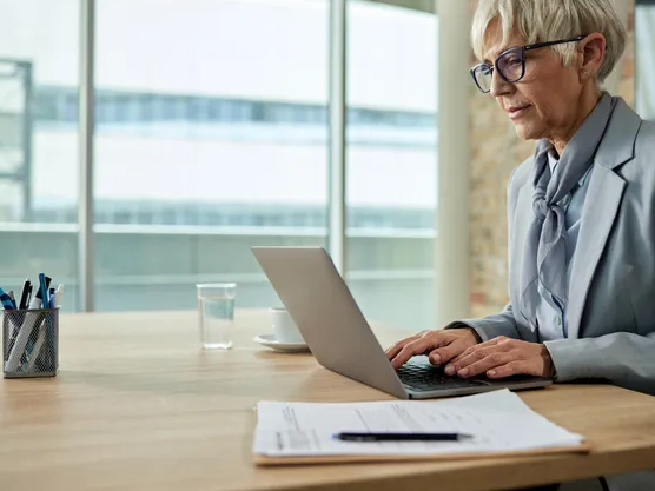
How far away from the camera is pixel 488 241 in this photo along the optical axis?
3878 mm

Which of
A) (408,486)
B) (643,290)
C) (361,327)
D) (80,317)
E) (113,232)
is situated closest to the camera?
(408,486)

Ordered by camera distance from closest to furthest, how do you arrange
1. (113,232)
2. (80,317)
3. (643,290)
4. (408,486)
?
(408,486), (643,290), (80,317), (113,232)

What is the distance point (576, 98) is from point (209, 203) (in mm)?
2983

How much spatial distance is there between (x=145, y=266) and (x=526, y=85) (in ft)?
9.74

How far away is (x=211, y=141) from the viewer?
167 inches

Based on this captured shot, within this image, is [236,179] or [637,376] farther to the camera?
[236,179]

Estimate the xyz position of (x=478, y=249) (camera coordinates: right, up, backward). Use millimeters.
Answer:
(743, -17, -3986)

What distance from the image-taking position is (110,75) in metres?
3.98

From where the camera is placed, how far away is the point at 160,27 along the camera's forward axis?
13.4 ft

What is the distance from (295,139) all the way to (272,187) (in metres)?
0.30

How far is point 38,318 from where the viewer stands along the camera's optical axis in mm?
1200

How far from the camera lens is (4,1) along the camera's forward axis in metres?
3.81

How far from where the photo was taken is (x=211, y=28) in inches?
166

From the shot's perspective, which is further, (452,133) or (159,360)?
(452,133)

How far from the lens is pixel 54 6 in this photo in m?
3.88

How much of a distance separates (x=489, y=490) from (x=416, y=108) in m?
4.01

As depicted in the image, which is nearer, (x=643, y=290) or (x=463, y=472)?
(x=463, y=472)

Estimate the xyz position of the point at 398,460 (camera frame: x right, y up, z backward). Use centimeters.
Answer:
(6, -19, -73)

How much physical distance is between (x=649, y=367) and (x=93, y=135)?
129 inches

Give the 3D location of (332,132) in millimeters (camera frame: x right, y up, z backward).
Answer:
(30, 624, -4522)

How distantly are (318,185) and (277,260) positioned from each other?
3298 millimetres

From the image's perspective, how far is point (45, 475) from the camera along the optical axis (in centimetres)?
71
